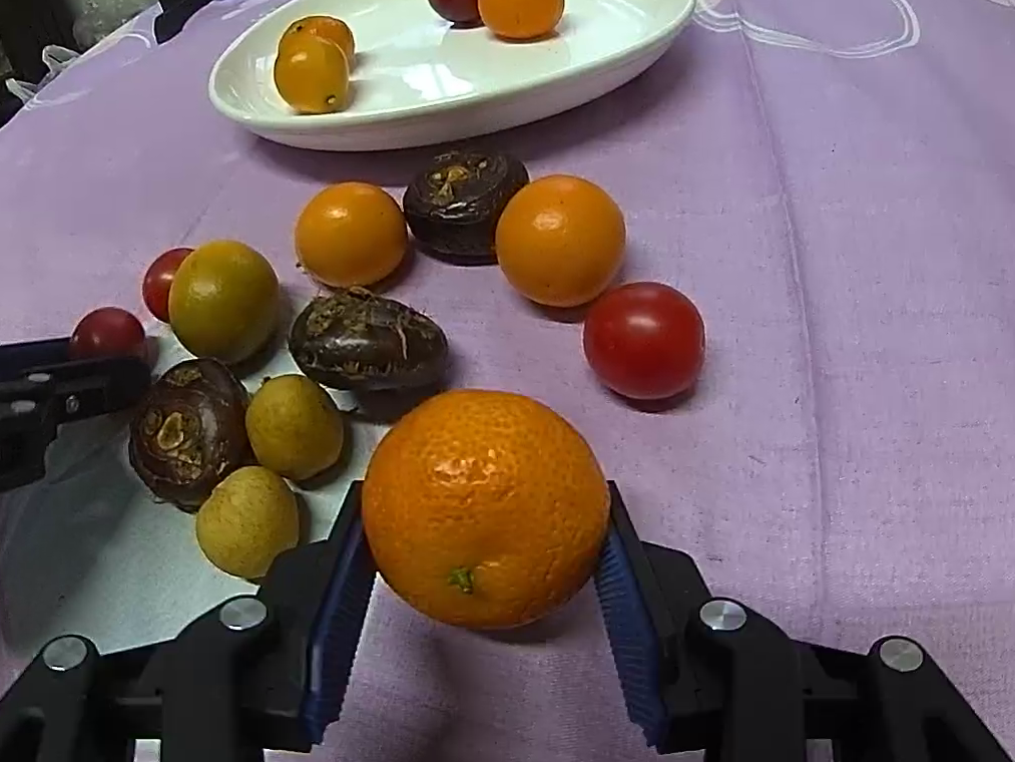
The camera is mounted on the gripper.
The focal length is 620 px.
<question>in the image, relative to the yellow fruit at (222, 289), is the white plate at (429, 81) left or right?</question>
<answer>right</answer>
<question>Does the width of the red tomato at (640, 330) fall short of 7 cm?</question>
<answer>yes</answer>
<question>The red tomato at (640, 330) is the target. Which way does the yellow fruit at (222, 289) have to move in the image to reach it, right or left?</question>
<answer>right</answer>
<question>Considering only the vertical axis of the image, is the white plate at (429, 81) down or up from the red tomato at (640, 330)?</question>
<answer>up</answer>
